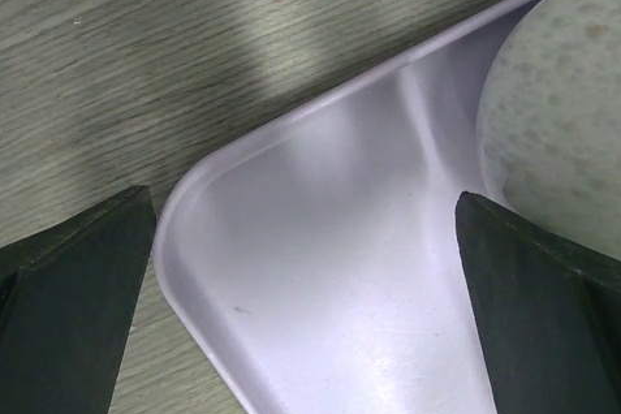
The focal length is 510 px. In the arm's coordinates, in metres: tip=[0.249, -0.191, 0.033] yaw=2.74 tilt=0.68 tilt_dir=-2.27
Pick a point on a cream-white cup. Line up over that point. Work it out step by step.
Cream-white cup: pixel (604, 103)
Going straight down, the gripper lands at: (291, 180)
Offset right in the picture ≈ 0.055 m
Offset up in the picture ≈ 0.034 m
Picture right, in the arm's axes = (cos(yaw), sin(yaw)) = (cos(2.74), sin(2.74)) = (-0.920, 0.391)
Picture up, in the arm's axes = (-sin(yaw), cos(yaw)) = (-0.391, -0.920)
Move = offset right * picture right + offset up * picture up = 0.055 * (-0.920, 0.391) + 0.034 * (-0.391, -0.920) = (-0.064, -0.010) m
Goal = tip + move = (0.249, -0.191) + (-0.064, -0.010) = (0.185, -0.201) m
Length of the move = sqrt((-0.064)^2 + (-0.010)^2) = 0.065 m
Lined up already (within 0.02 m)? 0.065 >= 0.02, so no
